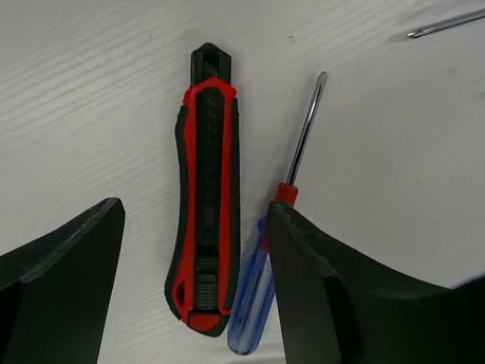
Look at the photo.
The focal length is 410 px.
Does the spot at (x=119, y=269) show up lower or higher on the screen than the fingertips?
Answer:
lower
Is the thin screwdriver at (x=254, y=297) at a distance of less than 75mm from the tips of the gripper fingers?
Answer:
no
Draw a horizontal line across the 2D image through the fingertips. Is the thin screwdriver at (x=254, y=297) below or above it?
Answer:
below
